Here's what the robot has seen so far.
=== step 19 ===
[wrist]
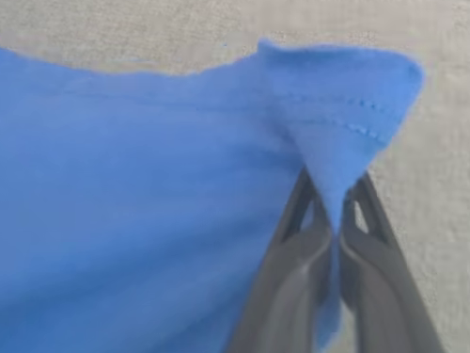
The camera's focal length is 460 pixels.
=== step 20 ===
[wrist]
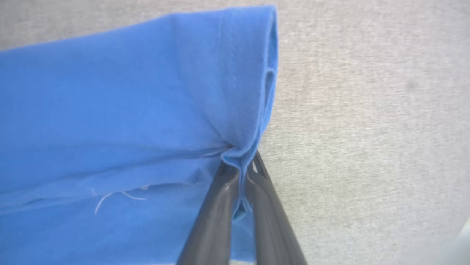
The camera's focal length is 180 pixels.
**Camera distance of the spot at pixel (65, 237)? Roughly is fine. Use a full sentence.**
From where the picture was taken, the spot at pixel (65, 237) is about 104 mm away.

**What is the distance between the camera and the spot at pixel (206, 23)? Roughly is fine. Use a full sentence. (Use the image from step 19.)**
Looking through the camera, the spot at pixel (206, 23) is about 233 mm away.

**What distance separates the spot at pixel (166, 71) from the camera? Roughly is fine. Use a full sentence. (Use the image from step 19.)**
The camera is separated from the spot at pixel (166, 71) by 225 mm.

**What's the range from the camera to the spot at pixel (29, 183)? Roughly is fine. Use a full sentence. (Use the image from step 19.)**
The camera sees the spot at pixel (29, 183) at a depth of 209 mm.

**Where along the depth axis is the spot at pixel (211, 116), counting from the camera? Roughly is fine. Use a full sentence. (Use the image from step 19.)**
Measured from the camera, the spot at pixel (211, 116) is 197 mm away.

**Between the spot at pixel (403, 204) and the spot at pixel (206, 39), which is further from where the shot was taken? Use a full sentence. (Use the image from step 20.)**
Between the spot at pixel (206, 39) and the spot at pixel (403, 204), the greater distance from the camera belongs to the spot at pixel (403, 204).

